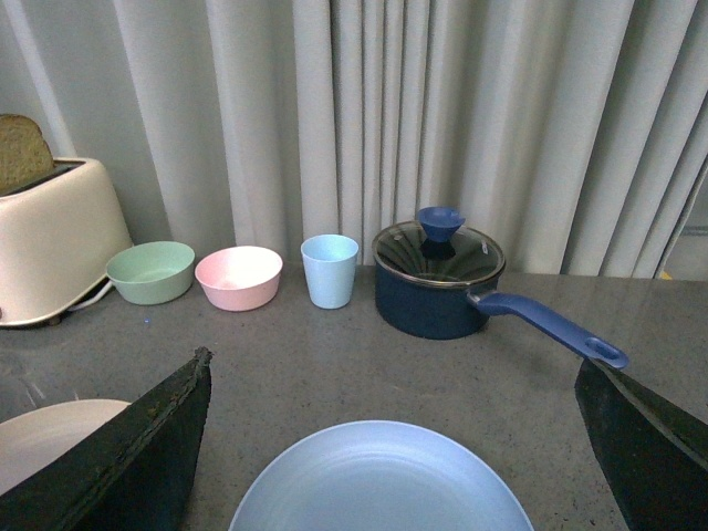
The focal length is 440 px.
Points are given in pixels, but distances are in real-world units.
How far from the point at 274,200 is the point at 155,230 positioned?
235 mm

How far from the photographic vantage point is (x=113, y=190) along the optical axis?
64.3 centimetres

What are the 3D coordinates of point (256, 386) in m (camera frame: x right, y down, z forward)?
(-0.107, 0.126, 0.477)

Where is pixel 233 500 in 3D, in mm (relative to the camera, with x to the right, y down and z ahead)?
(-101, 192, 366)

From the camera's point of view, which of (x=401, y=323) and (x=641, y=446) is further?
(x=401, y=323)

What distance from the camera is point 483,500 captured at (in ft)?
1.134

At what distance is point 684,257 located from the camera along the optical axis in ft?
2.219

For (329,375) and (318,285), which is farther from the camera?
(318,285)

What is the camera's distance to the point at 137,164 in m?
0.676

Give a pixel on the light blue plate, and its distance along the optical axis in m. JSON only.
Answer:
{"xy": [382, 481], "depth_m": 0.370}

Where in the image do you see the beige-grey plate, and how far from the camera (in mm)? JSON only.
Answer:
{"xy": [39, 437], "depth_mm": 394}

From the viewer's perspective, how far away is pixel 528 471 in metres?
0.391

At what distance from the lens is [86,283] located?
0.595 meters

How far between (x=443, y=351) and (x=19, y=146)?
577 millimetres

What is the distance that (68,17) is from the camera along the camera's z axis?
0.565m

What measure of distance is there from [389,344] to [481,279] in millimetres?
135

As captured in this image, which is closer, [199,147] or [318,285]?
[318,285]

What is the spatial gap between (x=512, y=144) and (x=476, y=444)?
1.315 ft

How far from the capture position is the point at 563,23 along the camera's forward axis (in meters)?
0.539
